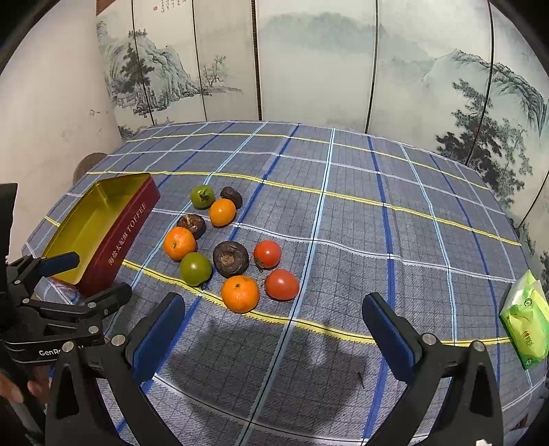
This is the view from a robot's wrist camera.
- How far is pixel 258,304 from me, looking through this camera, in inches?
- Approximately 8.3 inches
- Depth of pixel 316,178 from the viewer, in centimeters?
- Approximately 36.2 centimeters
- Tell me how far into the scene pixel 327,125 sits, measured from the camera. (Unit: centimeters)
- Approximately 83.6 centimeters
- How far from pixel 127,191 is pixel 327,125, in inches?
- Approximately 32.7 inches
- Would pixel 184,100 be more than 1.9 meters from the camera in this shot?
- Nope
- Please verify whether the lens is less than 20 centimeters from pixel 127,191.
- Nope
